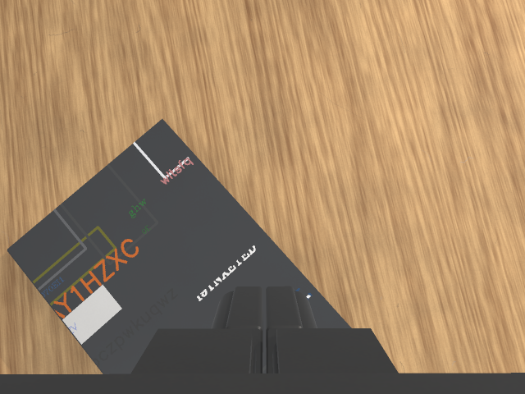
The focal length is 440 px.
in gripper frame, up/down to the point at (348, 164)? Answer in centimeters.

Up: 4.4 cm

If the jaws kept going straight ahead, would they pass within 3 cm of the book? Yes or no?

No

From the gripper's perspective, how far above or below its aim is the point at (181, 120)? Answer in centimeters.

Up: 7.3 cm

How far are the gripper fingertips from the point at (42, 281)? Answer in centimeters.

16.3 cm

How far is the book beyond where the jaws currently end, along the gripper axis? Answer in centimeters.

10.5 cm

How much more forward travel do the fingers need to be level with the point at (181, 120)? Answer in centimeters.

16.0 cm

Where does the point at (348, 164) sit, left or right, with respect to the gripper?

Right

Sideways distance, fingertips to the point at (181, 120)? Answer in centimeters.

Left: 5.5 cm

